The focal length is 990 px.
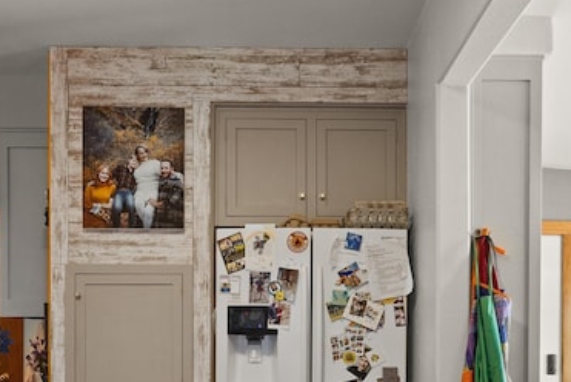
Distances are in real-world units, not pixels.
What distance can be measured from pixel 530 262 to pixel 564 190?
3.87 metres

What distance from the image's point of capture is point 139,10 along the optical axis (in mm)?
4224

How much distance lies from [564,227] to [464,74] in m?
4.15

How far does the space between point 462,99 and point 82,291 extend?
6.74ft

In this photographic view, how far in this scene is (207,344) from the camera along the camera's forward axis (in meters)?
4.79

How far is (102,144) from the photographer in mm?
4833

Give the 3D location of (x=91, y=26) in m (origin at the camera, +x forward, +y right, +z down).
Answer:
(4.49, -0.88, -0.75)

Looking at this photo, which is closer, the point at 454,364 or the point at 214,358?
the point at 454,364

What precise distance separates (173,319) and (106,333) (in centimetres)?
33

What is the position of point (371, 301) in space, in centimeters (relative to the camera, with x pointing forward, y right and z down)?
(454, 39, 50)

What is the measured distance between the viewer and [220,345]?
4531 millimetres

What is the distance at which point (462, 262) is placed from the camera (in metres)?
3.96

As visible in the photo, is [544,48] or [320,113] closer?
[544,48]

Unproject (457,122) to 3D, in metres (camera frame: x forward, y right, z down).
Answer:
(3.97, 0.68, -0.27)

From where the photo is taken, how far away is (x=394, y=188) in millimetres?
4958

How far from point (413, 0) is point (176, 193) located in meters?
1.49

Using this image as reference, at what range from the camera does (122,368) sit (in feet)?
15.6

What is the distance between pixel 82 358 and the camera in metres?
4.74

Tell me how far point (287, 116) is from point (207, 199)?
1.92 ft

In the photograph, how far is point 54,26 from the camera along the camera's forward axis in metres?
4.48
